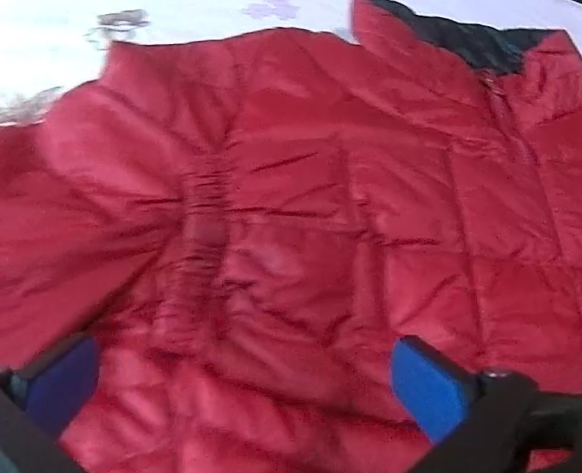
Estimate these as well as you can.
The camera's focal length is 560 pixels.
(1) How far off is pixel (x=429, y=81) from whoever took this picture, in cm? A rough figure will do.
Solution: 31
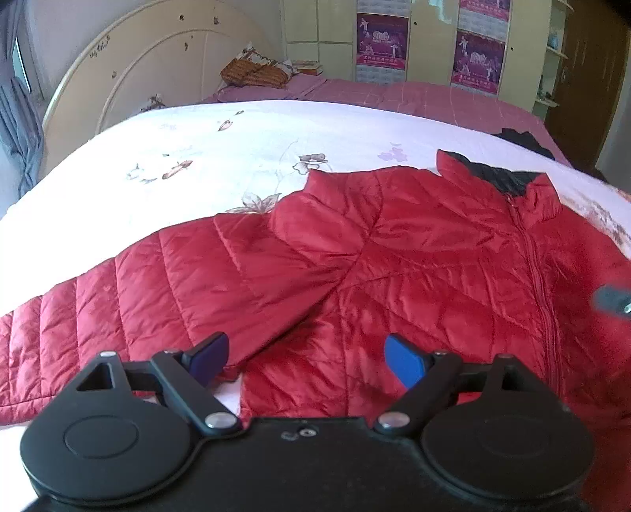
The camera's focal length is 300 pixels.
(2) How far off is pixel (x=559, y=209) from whoever took this picture, in cm? A rough figure will do.
Solution: 27
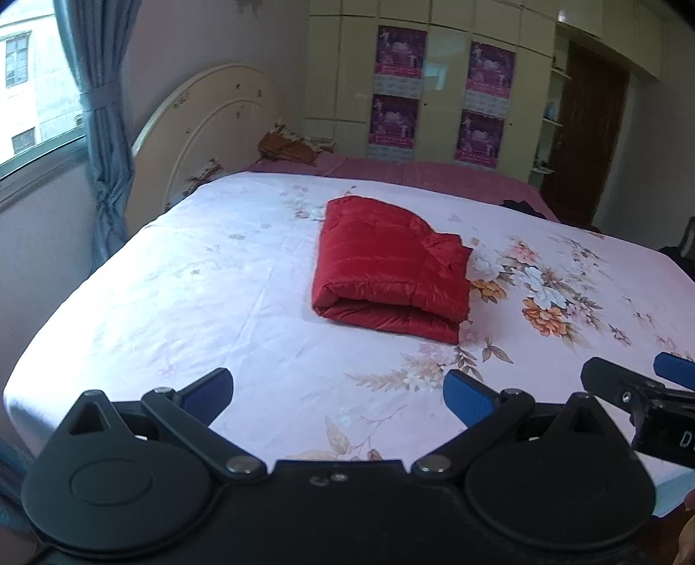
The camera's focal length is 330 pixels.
(3) How far off is pixel (x=232, y=126) from whoever took this picture, in cm? A rough figure will do.
Solution: 138
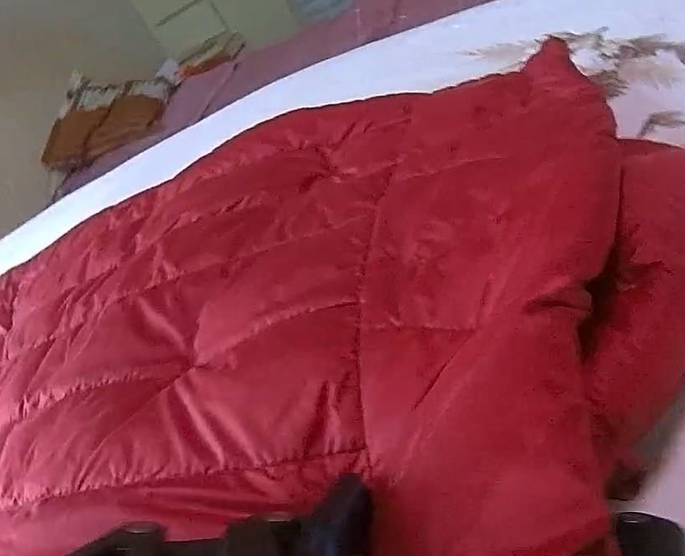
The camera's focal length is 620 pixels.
(4) How far off is pixel (x=317, y=386) from whoever took this picture, in cm? A rough figure will do.
Solution: 17
